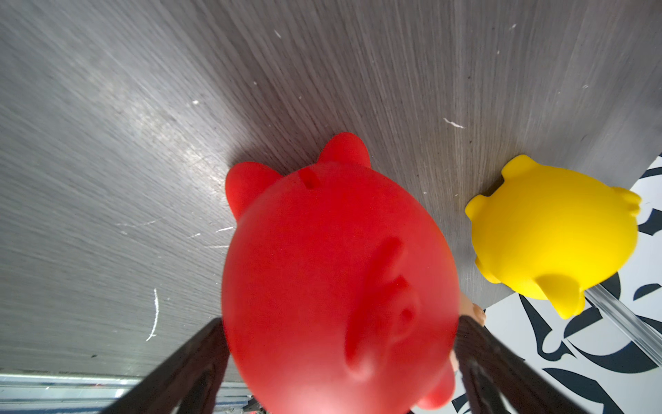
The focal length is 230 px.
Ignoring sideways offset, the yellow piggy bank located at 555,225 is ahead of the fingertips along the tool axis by 3.4 in.
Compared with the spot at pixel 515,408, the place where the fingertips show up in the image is higher.
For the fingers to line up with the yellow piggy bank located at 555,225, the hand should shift 6.5 in to the right.
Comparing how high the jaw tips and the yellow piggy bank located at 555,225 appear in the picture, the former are lower.
